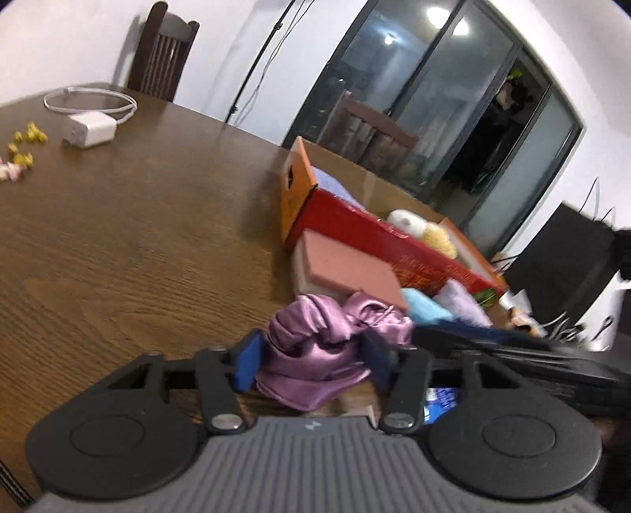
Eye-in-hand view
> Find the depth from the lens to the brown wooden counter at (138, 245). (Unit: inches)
7.3 in
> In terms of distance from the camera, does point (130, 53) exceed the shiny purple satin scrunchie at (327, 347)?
Yep
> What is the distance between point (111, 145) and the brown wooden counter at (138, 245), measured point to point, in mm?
187 mm
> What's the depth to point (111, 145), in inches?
10.5 in
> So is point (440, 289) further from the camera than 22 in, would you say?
Nope
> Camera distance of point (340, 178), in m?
0.470 m
